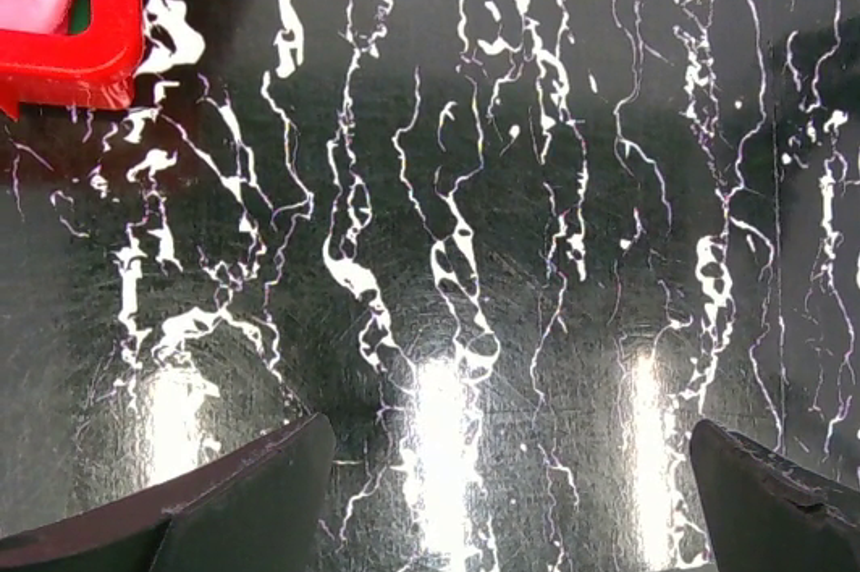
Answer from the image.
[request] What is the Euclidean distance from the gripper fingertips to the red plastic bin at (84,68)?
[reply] 20.2 centimetres
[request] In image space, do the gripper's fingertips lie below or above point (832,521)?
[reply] above
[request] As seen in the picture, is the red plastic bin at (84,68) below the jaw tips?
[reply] no
